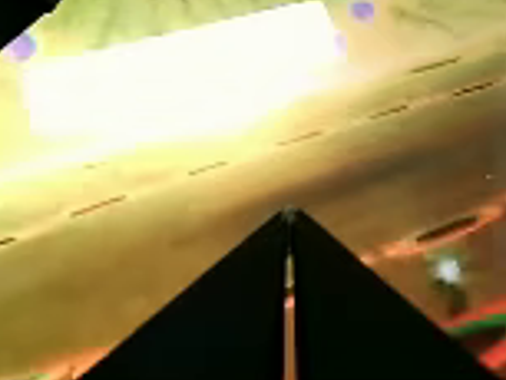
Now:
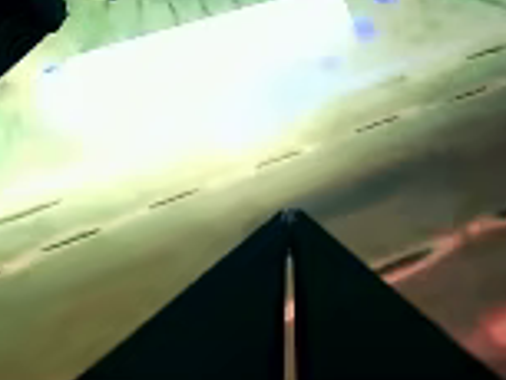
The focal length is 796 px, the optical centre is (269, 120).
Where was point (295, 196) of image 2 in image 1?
[283, 185]
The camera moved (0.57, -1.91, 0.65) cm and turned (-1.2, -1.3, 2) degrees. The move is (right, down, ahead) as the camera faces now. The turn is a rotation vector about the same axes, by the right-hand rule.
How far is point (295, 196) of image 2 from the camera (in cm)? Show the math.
Match in image 1: (283, 185)
Lens distortion: small
Corrected for the turn = (283, 185) rotated by (1.2, 1.3, -2) degrees = (303, 167)
Shift in y = 167 - 196 = -29 px
Pixels from centre = 167 - 120 = 47 px
Depth = (focal length · move down - pixels from centre · move ahead) / shift = (796 · (-1.91) - 47 · 0.65) / (-29) = (-1520.36 - 30.55) / (-29) = -1550.91 / (-29) = 53.5 cm
